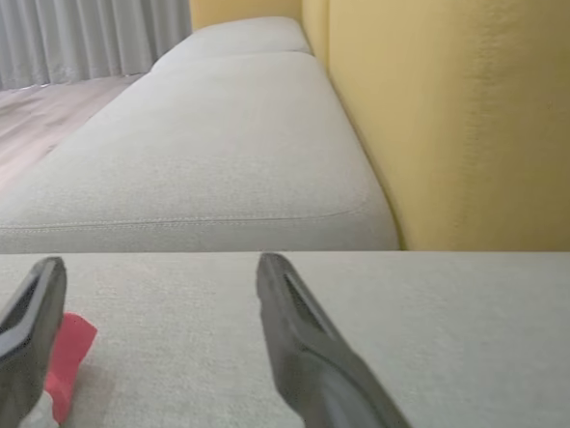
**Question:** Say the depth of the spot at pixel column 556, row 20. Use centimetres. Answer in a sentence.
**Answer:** It's roughly 42.9 centimetres from the lens.

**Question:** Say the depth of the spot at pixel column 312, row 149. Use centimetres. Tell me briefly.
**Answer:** Close to 69.2 centimetres.

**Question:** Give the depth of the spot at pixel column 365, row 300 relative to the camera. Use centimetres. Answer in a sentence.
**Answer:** The camera is 34.0 centimetres from the spot at pixel column 365, row 300.

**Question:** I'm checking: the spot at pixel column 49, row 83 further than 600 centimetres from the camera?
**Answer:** no

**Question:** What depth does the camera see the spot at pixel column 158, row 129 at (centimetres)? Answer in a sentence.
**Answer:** The camera is 75.9 centimetres from the spot at pixel column 158, row 129.

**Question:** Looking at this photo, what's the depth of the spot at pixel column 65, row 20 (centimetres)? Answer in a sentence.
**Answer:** The depth is 342.1 centimetres.

